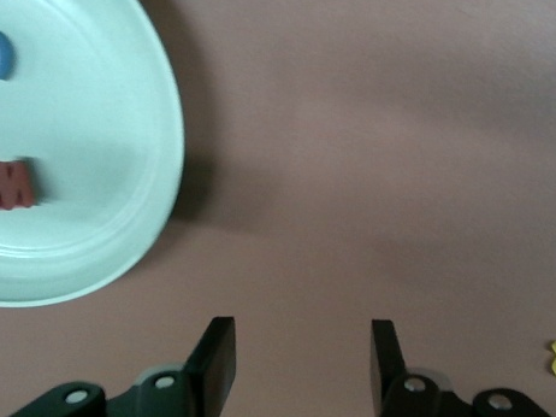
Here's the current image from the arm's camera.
Q1. With depth held fixed, what translation aligns the gripper with the green plate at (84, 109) in centimetres?
A1. 10.9 centimetres left, then 9.1 centimetres up.

Q2. Along the direction of approach, how far does the green plate lie ahead of the tips in centimetres?
A2. ~6.8 centimetres.

